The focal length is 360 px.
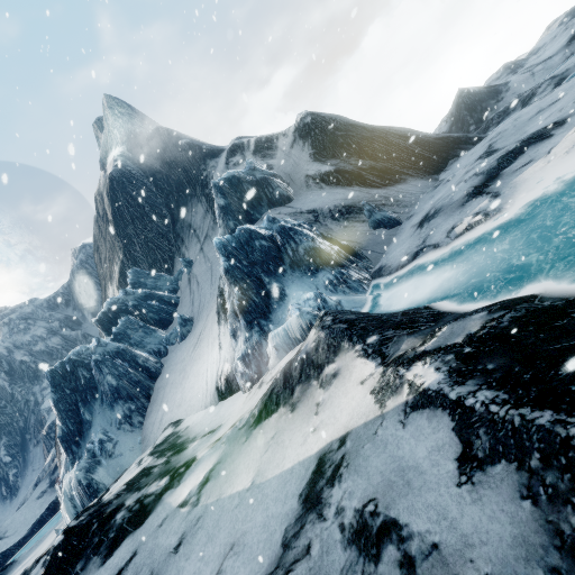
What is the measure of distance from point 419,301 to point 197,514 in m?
7.47

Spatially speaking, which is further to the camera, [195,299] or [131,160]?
[131,160]

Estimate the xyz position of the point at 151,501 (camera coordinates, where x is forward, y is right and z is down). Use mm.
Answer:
(9544, -3557, 5616)

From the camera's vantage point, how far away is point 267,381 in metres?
11.3

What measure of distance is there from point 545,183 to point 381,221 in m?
9.68

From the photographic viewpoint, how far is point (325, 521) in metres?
4.01

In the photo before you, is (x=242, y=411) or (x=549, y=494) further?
(x=242, y=411)

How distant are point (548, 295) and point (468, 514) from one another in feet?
13.2

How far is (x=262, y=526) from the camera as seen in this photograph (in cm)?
543

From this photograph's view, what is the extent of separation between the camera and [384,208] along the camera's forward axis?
781 inches

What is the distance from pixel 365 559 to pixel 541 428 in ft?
6.44

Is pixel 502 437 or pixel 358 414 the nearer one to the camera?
pixel 502 437

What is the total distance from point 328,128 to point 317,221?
9.86m

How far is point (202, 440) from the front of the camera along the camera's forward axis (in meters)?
12.0

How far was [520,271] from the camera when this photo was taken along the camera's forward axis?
7.17 meters

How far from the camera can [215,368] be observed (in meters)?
17.6

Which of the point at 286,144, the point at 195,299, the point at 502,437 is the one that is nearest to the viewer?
the point at 502,437

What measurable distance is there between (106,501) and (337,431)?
9584mm

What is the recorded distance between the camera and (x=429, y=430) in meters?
3.72

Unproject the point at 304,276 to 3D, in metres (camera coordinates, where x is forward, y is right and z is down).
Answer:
(15.81, 0.81, -0.48)

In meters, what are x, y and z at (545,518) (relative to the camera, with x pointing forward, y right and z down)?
(2.25, 1.71, 1.52)

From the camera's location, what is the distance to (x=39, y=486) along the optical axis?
3790 cm

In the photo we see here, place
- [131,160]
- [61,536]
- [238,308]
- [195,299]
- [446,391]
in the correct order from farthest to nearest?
1. [131,160]
2. [195,299]
3. [238,308]
4. [61,536]
5. [446,391]
